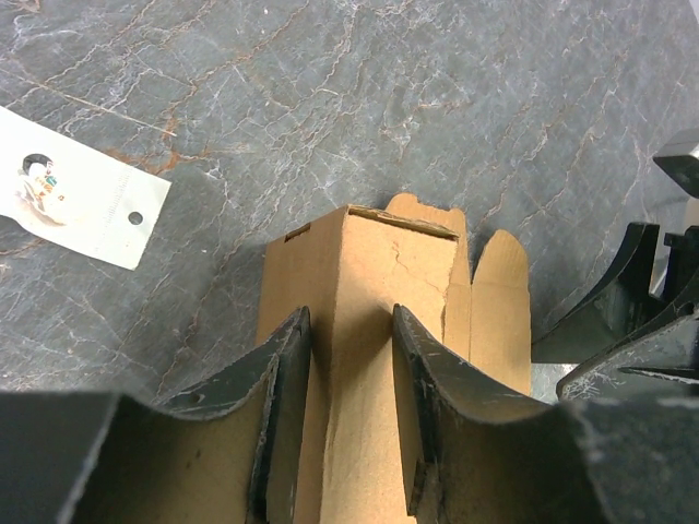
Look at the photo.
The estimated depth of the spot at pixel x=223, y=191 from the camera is 21 centimeters.
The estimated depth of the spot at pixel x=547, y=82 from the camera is 35 centimeters.
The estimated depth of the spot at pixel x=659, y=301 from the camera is 29 centimeters.
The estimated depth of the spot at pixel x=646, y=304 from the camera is 29 centimeters.
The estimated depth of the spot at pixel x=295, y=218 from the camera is 23 centimeters.
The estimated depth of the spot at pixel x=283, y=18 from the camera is 24 centimeters.
